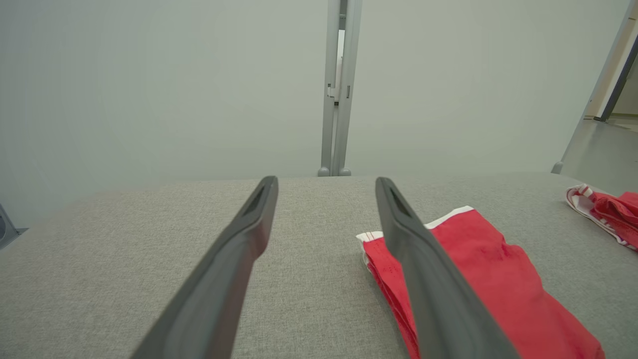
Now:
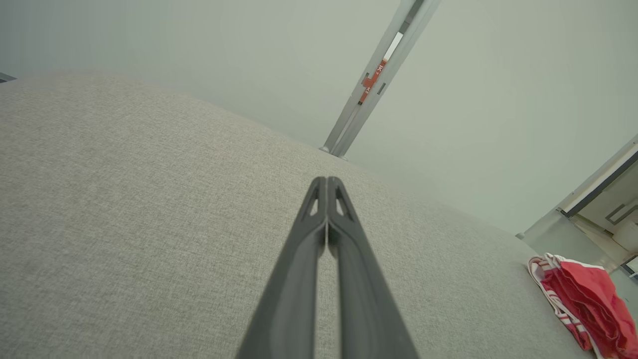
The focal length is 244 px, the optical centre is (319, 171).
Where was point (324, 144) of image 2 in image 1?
[321, 165]
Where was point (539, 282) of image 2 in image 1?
[588, 214]
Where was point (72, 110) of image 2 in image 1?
[63, 249]
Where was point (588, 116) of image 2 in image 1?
[565, 21]
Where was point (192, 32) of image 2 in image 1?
[159, 122]
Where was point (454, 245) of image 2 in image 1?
hidden
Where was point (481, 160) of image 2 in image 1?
[479, 112]
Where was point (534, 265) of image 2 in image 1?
[575, 198]
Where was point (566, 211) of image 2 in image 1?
[599, 116]
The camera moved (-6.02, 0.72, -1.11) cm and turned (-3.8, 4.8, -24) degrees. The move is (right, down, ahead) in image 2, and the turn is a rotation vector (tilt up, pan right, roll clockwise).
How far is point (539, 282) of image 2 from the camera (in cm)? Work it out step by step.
In image 1: (588, 214)
Lens distortion: too large to triangulate
Estimated depth ≈ 43.2 cm
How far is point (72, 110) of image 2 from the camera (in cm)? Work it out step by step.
In image 1: (63, 249)
Lens distortion: too large to triangulate
Estimated depth ≈ 26.0 cm
